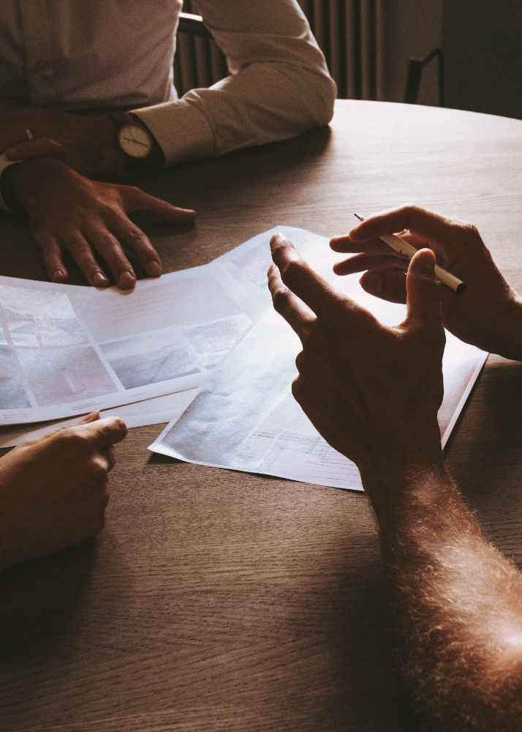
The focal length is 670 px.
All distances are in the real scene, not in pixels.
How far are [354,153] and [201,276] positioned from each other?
1.55 ft

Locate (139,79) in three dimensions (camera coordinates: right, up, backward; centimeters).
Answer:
(-26, 62, -146)

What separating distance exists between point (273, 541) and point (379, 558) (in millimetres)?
84

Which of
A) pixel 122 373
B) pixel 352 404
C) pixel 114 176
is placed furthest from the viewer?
pixel 114 176

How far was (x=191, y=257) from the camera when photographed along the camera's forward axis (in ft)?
3.18

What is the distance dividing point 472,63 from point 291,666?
2.45 meters

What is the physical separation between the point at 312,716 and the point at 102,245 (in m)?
0.72

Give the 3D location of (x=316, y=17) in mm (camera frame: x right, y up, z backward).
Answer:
(223, 1405, -2713)

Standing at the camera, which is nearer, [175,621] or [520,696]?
[520,696]

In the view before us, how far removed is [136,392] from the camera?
28.0 inches

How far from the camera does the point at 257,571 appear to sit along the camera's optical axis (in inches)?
20.2

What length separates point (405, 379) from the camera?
576mm

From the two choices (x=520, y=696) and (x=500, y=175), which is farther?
(x=500, y=175)

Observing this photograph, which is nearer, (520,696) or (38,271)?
(520,696)

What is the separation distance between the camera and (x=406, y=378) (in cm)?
58

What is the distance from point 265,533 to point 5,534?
8.0 inches

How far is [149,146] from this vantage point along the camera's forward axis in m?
1.19

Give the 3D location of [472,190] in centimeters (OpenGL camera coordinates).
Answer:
(34, 28, -106)

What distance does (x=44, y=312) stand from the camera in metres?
0.84

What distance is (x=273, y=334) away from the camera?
2.60 feet

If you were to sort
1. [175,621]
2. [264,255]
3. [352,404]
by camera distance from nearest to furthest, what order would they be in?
[175,621] → [352,404] → [264,255]

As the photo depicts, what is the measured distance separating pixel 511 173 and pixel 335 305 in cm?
67

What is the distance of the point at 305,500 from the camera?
1.89 ft
